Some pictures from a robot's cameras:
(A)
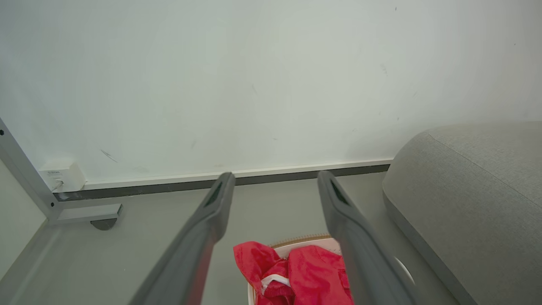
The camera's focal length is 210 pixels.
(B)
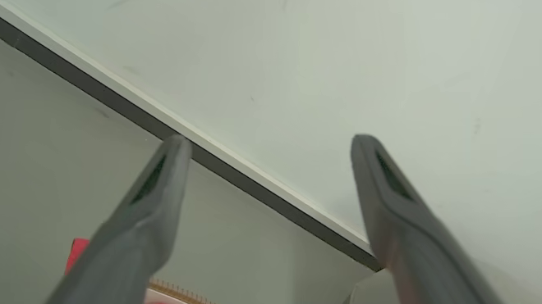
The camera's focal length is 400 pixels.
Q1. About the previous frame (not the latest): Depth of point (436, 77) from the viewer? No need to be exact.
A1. approx. 0.73 metres

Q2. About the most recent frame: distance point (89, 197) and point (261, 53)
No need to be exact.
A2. approx. 0.37 metres

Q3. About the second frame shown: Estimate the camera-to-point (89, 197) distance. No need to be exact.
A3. approx. 0.63 metres

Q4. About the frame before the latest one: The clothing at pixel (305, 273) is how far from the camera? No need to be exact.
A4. approx. 0.41 metres

